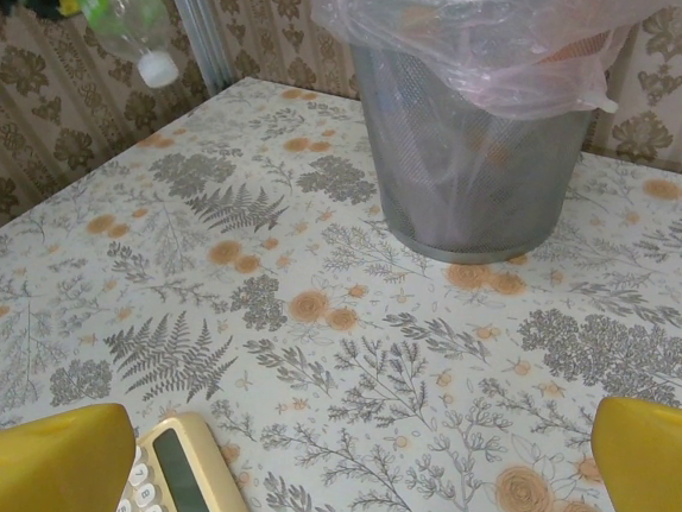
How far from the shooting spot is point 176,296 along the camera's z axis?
0.537 meters

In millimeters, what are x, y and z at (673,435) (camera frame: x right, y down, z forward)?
(52, 28, 71)

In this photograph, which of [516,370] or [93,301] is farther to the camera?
[93,301]

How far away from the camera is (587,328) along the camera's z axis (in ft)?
1.383

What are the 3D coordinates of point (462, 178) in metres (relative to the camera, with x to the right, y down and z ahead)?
(0.109, -0.069, 0.411)

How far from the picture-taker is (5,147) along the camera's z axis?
719mm

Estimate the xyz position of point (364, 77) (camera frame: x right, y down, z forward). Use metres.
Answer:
(0.020, -0.152, 0.391)

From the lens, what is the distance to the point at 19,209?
764mm

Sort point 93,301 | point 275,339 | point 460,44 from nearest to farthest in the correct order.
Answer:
point 460,44
point 275,339
point 93,301

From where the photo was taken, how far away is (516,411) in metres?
0.380

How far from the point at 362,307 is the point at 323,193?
20.7 cm

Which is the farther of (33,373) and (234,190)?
(234,190)

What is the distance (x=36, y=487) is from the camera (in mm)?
70

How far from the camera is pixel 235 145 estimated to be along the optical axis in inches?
29.77

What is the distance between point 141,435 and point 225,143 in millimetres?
500

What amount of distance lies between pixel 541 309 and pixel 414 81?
0.250m

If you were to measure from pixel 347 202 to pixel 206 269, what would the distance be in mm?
195

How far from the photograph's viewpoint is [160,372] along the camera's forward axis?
465 millimetres

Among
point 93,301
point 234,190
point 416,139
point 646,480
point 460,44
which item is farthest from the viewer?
point 234,190

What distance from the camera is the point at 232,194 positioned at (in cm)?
66.0

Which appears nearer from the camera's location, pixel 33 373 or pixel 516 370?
pixel 516 370

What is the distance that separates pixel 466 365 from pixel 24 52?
0.765 metres

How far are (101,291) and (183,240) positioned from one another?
0.112 metres
